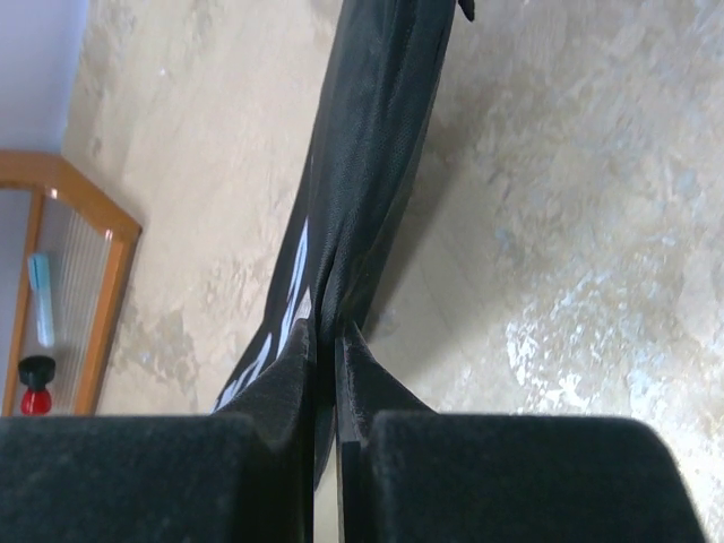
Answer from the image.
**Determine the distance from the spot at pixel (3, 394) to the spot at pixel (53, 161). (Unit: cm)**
41.0

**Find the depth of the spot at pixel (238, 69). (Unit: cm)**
40.3

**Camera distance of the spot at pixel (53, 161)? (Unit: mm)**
532

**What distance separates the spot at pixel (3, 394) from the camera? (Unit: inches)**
27.9

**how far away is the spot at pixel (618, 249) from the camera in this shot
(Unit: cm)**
28.0

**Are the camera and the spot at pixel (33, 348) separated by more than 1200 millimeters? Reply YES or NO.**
NO.

